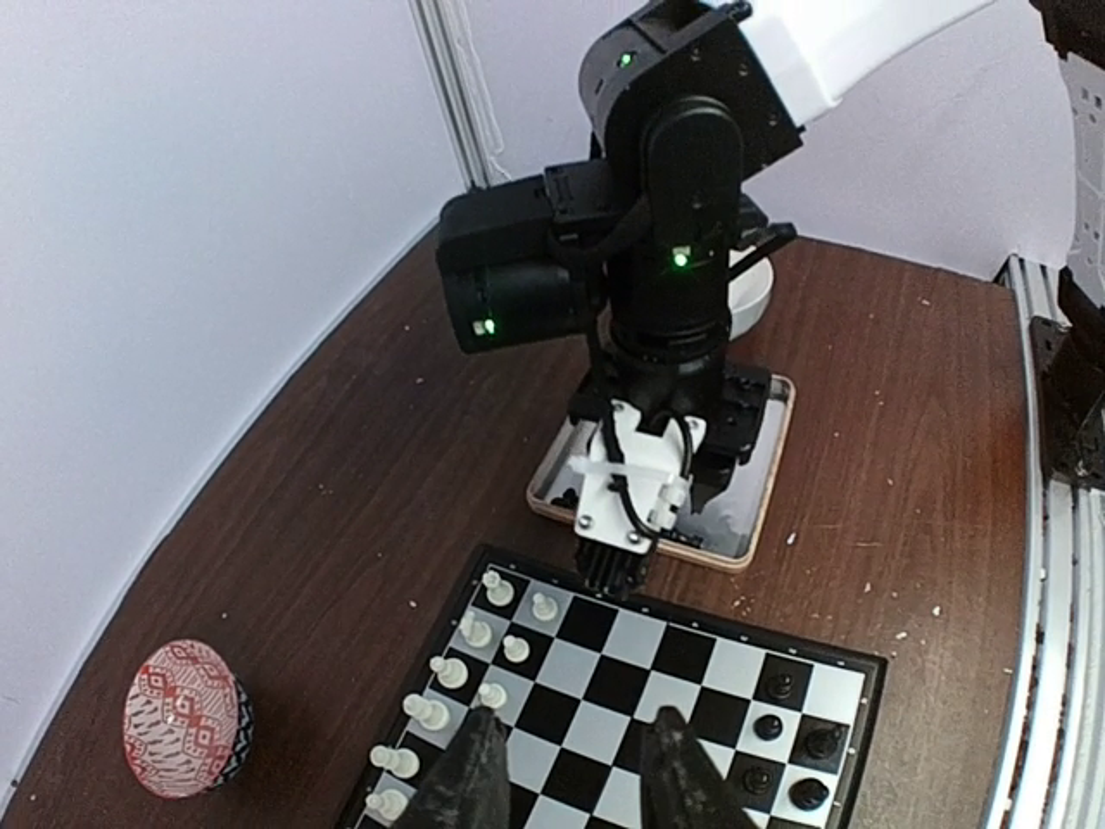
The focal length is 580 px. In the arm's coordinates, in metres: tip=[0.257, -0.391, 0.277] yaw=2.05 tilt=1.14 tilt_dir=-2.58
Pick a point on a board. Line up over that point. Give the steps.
Board: pixel (608, 660)
Spot straight below the gripper: (648, 810)
Gap right in the image ≈ -0.020 m
Gap up in the image ≈ 0.092 m
Image right, in the arm's axes = (cos(yaw), sin(yaw)) = (cos(2.05), sin(2.05)) = (-0.461, 0.887)
Image up, in the arm's axes = (-sin(yaw), cos(yaw)) = (-0.887, -0.461)
Move = gap right · image right + gap up · image up = -0.020 · (-0.461, 0.887) + 0.092 · (-0.887, -0.461) = (-0.072, -0.060) m
New position = tip + move = (0.257, -0.391) + (-0.072, -0.060) = (0.185, -0.451) m
Length of the move = √((-0.072)² + (-0.060)²) = 0.094 m
Already lined up (within 0.02 m)? 0.094 ≥ 0.02, so no
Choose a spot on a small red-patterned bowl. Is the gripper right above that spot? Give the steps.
Small red-patterned bowl: pixel (190, 712)
Spot straight below the gripper: (648, 810)
Gap right in the image ≈ -0.340 m
Gap up in the image ≈ 0.037 m
Image right, in the arm's axes = (cos(yaw), sin(yaw)) = (cos(2.05), sin(2.05)) = (-0.461, 0.887)
Image up, in the arm's axes = (-sin(yaw), cos(yaw)) = (-0.887, -0.461)
Move = gap right · image right + gap up · image up = -0.340 · (-0.461, 0.887) + 0.037 · (-0.887, -0.461) = (0.124, -0.319) m
New position = tip + move = (0.257, -0.391) + (0.124, -0.319) = (0.381, -0.710) m
Length of the move = √(0.124² + (-0.319)²) = 0.342 m
Lined up (within 0.02 m)? 0.342 ≥ 0.02, so no
